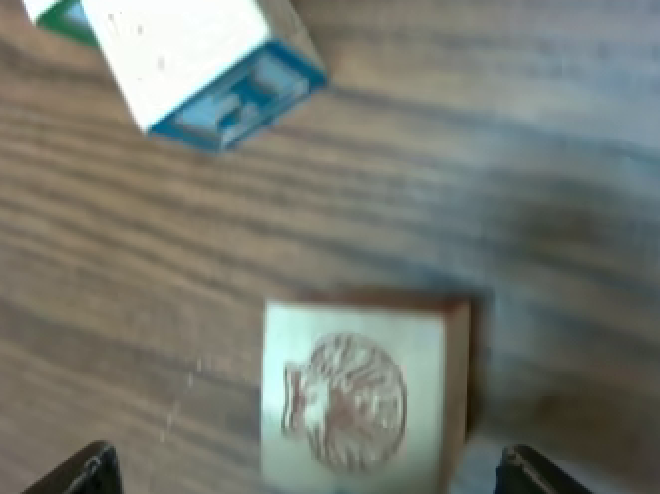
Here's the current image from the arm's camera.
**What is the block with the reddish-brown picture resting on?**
It is resting on a wood-grain surface.

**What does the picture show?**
A blurry view of toy blocks on a brown wood-grain surface, with dark gripper tips at the bottom edge.

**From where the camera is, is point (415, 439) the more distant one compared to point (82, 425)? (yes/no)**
No

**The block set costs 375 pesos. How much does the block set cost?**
The block set costs 375 pesos.

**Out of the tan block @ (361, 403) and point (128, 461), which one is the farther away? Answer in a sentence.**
In terms of distance to the camera, between the tan block @ (361, 403) and point (128, 461) the larger belongs to point (128, 461).

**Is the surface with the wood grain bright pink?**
No, it's brown.

